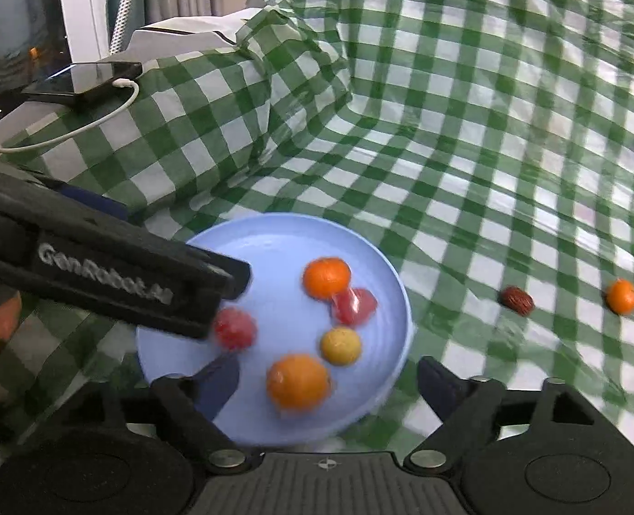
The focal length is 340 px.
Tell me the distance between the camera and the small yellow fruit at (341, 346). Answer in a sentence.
Measured from the camera, the small yellow fruit at (341, 346) is 22 cm away.
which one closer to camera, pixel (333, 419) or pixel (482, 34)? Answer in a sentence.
Of the two, pixel (333, 419) and pixel (482, 34), the one nearest the camera is pixel (333, 419).
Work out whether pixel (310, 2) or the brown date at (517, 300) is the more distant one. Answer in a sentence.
In this photo, of pixel (310, 2) and the brown date at (517, 300), the more distant one is pixel (310, 2).
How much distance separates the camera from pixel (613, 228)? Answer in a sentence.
Pixel (613, 228) has a depth from the camera of 33 cm.
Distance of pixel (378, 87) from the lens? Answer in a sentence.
In this image, the depth of pixel (378, 87) is roughly 46 cm.
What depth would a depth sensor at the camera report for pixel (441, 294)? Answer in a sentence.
Looking through the camera, pixel (441, 294) is about 27 cm away.
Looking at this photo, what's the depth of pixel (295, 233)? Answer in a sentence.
In camera coordinates, pixel (295, 233) has a depth of 30 cm.
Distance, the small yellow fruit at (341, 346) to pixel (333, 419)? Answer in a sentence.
From the small yellow fruit at (341, 346) to pixel (333, 419) it is 5 cm.
